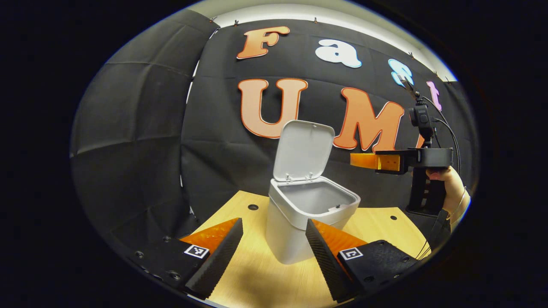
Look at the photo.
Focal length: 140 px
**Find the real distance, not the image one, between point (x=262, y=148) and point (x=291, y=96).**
0.333m

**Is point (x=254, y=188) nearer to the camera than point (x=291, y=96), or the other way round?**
point (x=291, y=96)

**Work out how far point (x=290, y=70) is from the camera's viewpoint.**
0.529m

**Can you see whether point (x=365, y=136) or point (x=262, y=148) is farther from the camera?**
point (x=262, y=148)

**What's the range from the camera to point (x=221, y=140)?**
0.689m

